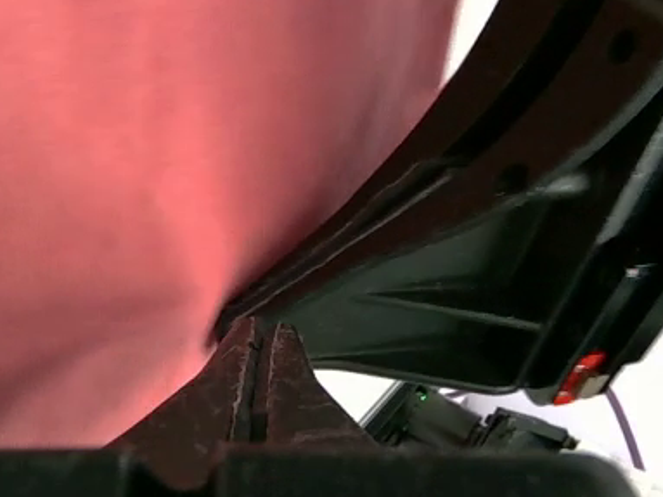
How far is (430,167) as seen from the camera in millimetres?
169

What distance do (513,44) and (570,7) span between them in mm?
14

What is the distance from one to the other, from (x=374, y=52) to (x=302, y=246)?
0.223 ft

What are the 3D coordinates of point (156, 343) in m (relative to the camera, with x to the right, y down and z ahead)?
(-0.045, 0.024, 0.171)

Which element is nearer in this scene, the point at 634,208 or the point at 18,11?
the point at 18,11

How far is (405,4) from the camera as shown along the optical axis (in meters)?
0.215

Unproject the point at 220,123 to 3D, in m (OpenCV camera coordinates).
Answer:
(-0.026, -0.030, 0.161)

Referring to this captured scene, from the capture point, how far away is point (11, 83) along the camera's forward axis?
110 mm

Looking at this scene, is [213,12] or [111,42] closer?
[111,42]

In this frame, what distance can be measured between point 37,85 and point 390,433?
504 mm

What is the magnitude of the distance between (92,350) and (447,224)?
3.35 inches

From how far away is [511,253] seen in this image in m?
0.171

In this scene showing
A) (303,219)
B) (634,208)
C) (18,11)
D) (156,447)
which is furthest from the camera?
(303,219)

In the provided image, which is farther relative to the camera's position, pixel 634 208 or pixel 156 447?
pixel 634 208

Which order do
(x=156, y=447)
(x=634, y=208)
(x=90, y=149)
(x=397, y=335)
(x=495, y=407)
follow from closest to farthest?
(x=156, y=447) → (x=90, y=149) → (x=634, y=208) → (x=397, y=335) → (x=495, y=407)

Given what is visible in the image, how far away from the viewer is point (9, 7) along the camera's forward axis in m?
0.106

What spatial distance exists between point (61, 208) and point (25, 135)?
0.017 m

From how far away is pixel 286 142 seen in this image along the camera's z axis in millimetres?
187

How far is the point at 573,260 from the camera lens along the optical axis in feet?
0.531

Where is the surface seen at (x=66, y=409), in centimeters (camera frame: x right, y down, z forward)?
(-6.1, 3.7, 15.2)

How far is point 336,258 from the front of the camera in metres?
0.167

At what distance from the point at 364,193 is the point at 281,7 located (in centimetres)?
5.1

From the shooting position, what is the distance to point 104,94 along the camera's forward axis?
12.8 centimetres
